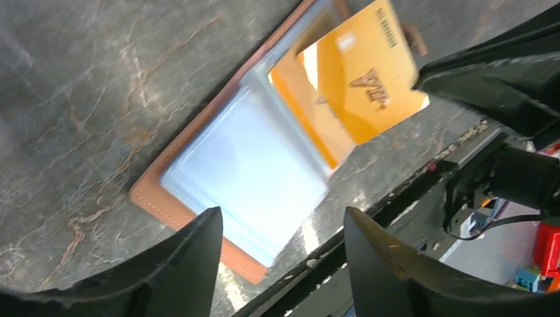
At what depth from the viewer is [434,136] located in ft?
1.068

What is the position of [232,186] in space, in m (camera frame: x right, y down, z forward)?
(-0.025, 0.015, 0.185)

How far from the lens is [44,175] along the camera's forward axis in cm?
14.0

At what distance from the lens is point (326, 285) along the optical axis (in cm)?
28.2

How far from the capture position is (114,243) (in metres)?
0.165

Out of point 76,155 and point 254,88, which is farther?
point 254,88

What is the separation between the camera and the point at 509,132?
0.703ft

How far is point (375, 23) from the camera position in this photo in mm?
184

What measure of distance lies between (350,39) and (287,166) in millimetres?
78

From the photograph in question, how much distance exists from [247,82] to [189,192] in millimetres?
61

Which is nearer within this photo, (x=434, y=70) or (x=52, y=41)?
(x=52, y=41)

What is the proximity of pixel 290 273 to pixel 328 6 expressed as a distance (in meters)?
0.184

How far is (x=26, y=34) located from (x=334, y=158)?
0.559 feet

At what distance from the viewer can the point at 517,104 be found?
0.208 m

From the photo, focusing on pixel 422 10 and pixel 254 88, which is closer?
pixel 254 88

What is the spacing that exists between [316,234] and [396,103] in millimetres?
108

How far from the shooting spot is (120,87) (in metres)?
0.149

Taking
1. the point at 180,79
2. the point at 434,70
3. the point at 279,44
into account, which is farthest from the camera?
the point at 434,70

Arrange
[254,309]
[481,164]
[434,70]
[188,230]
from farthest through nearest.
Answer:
[481,164]
[254,309]
[434,70]
[188,230]

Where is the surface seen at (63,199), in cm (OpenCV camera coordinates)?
(-9.0, 1.7, 14.6)

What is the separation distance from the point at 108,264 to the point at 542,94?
0.820 ft

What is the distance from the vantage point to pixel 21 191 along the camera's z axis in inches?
5.37

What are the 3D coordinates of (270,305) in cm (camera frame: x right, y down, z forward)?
(-0.7, 11.1, 26.0)
